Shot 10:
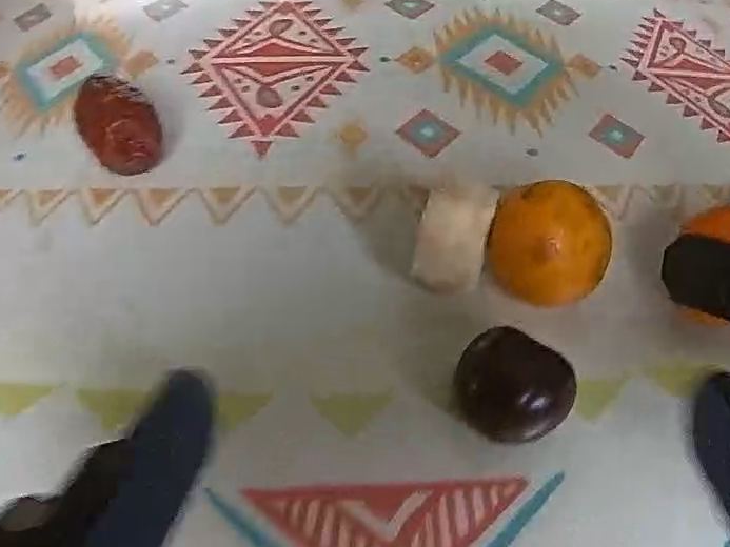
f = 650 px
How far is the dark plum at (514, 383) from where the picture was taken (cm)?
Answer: 14
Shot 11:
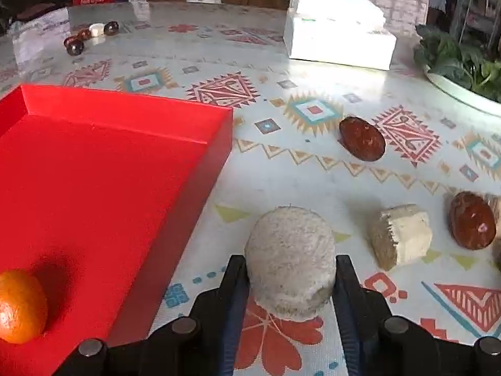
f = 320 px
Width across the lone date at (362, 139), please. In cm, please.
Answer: 3
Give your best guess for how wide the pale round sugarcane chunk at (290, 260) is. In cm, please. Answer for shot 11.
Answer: 3
